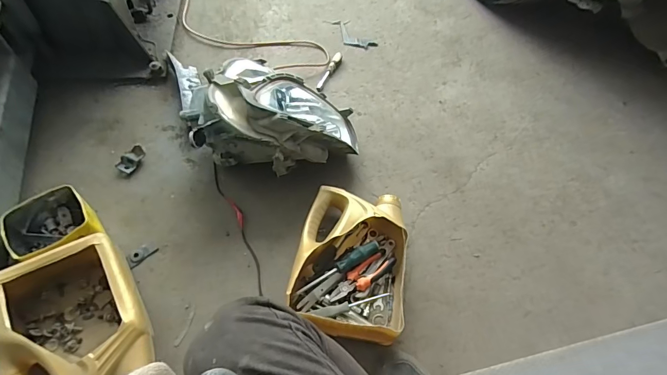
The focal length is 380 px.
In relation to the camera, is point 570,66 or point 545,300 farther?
point 570,66

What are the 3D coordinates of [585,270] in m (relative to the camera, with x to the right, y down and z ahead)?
(0.539, 0.177, 0.814)

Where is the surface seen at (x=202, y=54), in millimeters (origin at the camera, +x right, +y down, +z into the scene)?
(-383, -388, 1116)

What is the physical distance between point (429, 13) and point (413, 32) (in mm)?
138

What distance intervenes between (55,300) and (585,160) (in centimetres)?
124.3

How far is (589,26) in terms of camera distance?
1.094 m

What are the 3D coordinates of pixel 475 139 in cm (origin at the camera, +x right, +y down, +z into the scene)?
(37.5, -12.7, 100.6)

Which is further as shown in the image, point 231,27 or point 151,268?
point 231,27

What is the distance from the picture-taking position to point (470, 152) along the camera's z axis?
977mm

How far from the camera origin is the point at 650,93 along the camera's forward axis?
46.07 inches

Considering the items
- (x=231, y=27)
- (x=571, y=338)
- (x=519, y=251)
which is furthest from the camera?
(x=231, y=27)

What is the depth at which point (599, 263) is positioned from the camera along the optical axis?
815 mm

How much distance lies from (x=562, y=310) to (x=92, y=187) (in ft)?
3.372

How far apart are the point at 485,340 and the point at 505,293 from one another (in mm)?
109

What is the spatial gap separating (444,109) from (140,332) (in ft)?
2.899

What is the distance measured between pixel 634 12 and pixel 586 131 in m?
0.426

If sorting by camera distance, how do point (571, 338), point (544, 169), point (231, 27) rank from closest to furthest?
point (571, 338)
point (544, 169)
point (231, 27)

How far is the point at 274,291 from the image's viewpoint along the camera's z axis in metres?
0.744

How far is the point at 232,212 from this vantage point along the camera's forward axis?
82.8 cm

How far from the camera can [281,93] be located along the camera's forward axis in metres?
0.895

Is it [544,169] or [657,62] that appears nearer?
[544,169]

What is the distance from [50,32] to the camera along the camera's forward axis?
0.975 meters

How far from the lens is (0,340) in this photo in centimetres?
57.8
